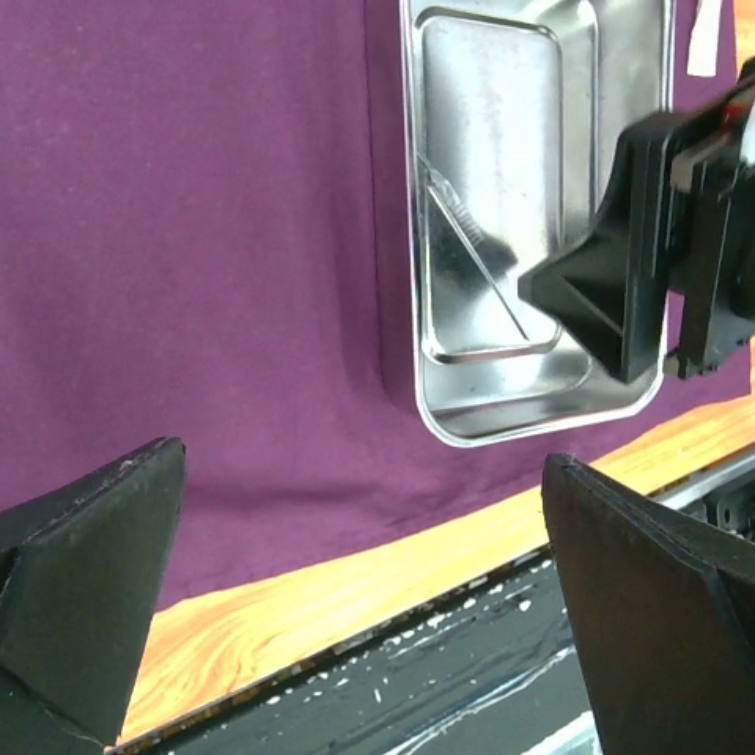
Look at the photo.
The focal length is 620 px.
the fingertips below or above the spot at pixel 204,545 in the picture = above
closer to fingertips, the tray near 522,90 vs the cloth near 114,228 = cloth
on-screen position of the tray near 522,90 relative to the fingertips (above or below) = above
